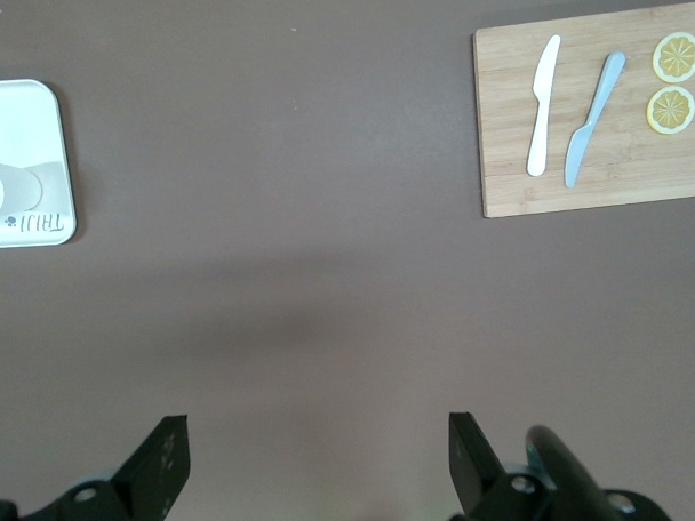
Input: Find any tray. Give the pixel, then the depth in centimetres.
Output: x=31, y=117, 59.1 centimeters
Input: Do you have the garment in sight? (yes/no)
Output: no
